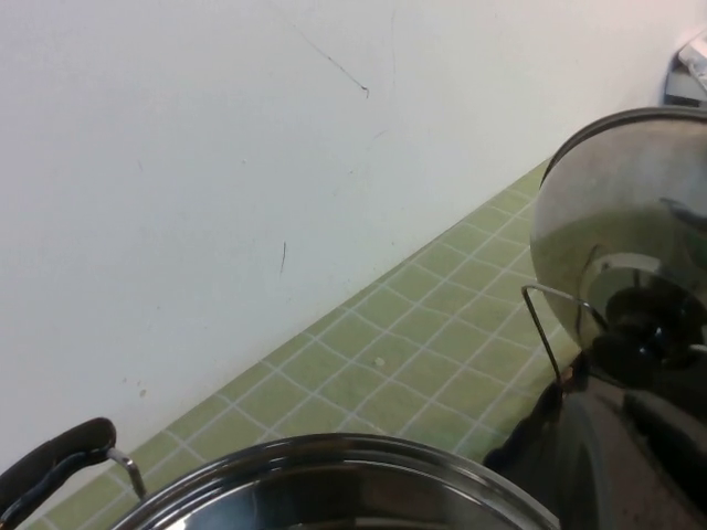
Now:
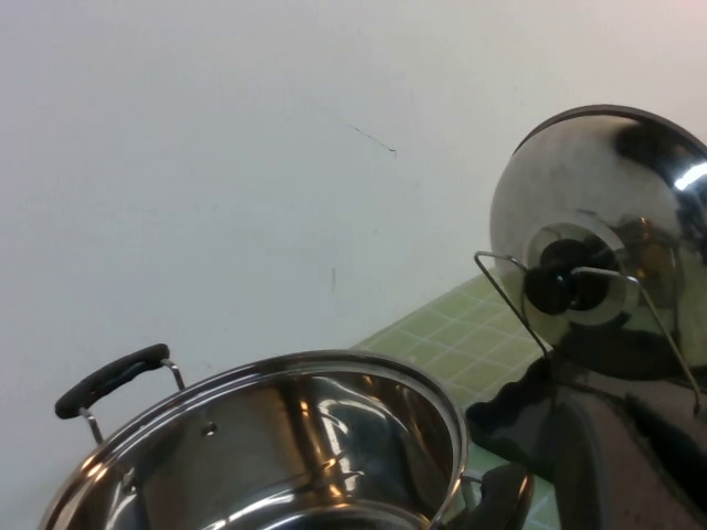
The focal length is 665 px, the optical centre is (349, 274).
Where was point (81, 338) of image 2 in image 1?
out of view
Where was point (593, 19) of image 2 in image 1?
out of view
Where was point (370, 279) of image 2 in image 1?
[329, 260]
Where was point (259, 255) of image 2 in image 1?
[206, 243]
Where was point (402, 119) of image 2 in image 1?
[386, 62]
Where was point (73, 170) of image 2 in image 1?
out of view
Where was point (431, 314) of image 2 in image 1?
[389, 295]
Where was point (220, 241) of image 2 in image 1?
[158, 228]
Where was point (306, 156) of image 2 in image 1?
[274, 109]
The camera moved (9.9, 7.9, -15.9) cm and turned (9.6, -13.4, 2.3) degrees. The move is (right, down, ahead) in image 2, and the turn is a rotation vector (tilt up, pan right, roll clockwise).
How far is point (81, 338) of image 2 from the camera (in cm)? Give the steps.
Same point in image 1: out of view, so can't triangulate
Depth by eye ≈ 55.7 cm
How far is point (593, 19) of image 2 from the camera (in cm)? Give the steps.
Same point in image 1: out of view, so can't triangulate
Depth by eye ≈ 86.6 cm
